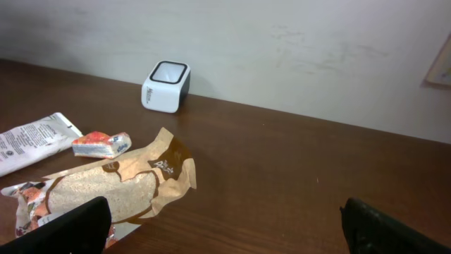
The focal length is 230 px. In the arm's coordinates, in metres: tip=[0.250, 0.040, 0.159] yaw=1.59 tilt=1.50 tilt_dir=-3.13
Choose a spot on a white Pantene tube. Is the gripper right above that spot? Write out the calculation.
White Pantene tube: at (36, 140)
Going straight down, the gripper lands: below the picture
Gap right in the picture: about -0.272 m
Gap up in the picture: about 0.224 m
Picture right, in the arm's axes = (cos(yaw), sin(yaw)) = (cos(1.59), sin(1.59)) = (-0.019, 1.000)
Picture up, in the arm's axes = (-sin(yaw), cos(yaw)) = (-1.000, -0.019)
Move = gap right * picture right + gap up * picture up = -0.272 * (-0.019, 1.000) + 0.224 * (-1.000, -0.019) = (-0.219, -0.276) m
New position = tip + move = (0.250, 0.040) + (-0.219, -0.276) = (0.031, -0.236) m
Distance to move = sqrt((-0.219)^2 + (-0.276)^2) = 0.352 m
Lined up (within 0.02 m)? 0.352 >= 0.02, so no
